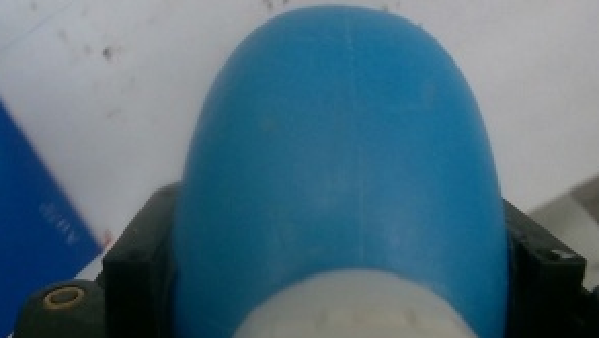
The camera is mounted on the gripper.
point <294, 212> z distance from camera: 7 centimeters.
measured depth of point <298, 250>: 7 centimeters.
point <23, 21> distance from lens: 30 centimeters.
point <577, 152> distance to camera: 34 centimeters.
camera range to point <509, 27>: 32 centimeters.
